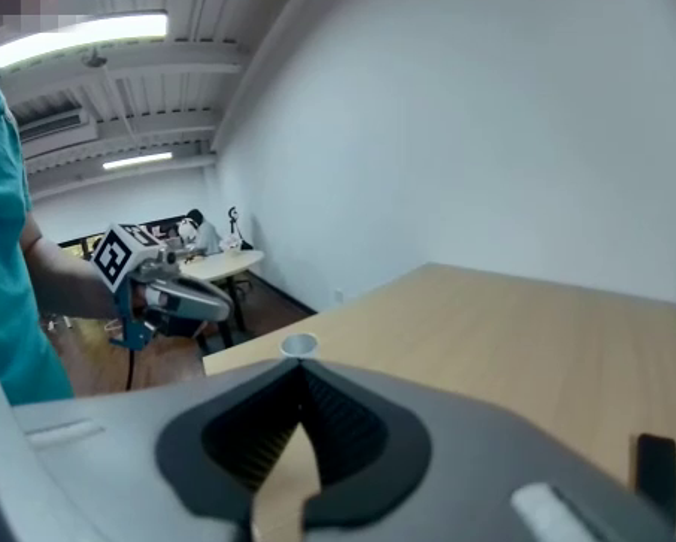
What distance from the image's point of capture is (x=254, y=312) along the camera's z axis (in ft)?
7.77

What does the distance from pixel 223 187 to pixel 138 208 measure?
200.8 cm

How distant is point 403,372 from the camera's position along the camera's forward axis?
0.42 metres

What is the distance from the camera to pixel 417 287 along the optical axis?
31.88 inches

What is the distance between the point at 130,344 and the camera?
0.681 feet

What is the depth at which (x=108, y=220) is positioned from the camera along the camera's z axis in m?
3.12

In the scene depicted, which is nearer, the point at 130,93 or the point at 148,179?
the point at 130,93

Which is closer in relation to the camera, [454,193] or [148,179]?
[454,193]

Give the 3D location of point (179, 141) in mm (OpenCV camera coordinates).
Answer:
(-3301, -2789, 3617)

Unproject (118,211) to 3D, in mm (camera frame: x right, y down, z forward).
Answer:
(-4482, -1198, 3232)

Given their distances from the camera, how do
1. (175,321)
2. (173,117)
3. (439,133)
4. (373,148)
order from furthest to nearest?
(173,117)
(373,148)
(439,133)
(175,321)

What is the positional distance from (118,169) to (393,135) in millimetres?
5058

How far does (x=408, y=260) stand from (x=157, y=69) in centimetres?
262.4

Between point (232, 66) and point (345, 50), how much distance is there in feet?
4.82

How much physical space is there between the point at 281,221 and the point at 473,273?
184.3 centimetres

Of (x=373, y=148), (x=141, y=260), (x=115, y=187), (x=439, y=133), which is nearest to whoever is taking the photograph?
(x=141, y=260)

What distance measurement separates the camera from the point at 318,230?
174.6 centimetres

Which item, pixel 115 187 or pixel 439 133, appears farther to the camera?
pixel 115 187

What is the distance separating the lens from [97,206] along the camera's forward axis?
2925 millimetres

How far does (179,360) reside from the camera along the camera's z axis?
61.20 inches

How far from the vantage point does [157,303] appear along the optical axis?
0.21 meters

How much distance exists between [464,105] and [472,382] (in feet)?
3.00

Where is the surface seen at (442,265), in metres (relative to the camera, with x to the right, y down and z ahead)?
(0.477, -0.023, 1.009)
